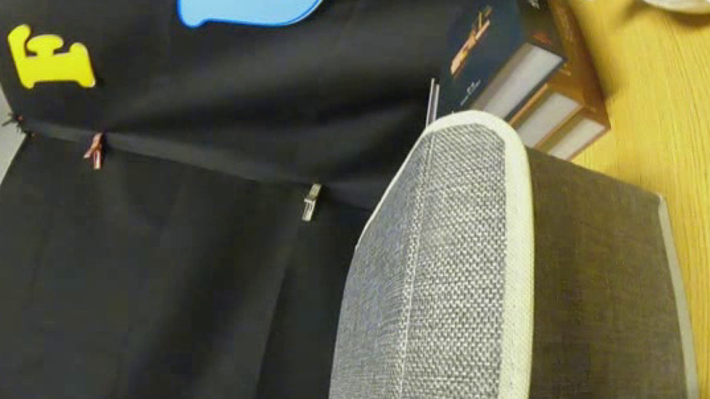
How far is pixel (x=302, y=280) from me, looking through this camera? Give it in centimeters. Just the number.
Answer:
118.0
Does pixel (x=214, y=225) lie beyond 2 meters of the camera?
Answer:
no
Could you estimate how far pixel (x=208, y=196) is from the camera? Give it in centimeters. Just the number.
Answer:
123.8
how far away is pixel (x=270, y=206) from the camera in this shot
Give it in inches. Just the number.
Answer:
49.3
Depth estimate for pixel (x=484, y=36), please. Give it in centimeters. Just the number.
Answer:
39.5
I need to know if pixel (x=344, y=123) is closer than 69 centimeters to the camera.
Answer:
no
